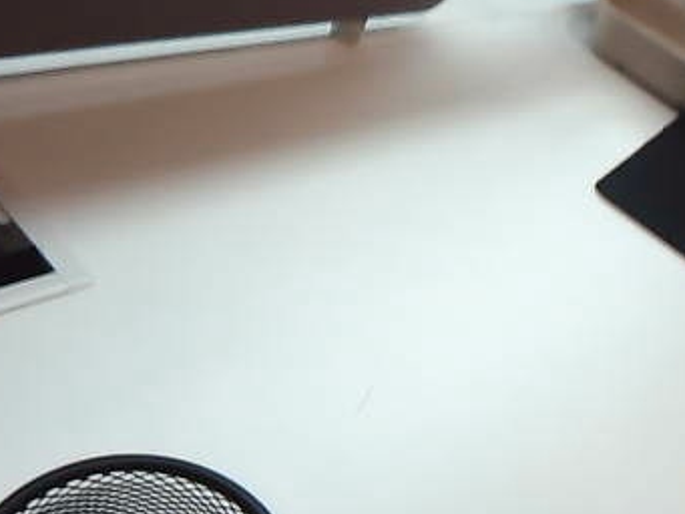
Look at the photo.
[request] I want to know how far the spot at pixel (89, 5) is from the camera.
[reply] Around 54.2 centimetres.
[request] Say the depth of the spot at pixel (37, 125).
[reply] Around 54.1 centimetres.
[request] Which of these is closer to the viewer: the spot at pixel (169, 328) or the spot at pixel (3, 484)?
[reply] The spot at pixel (3, 484).
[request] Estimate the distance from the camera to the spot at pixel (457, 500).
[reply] Around 43.0 centimetres.
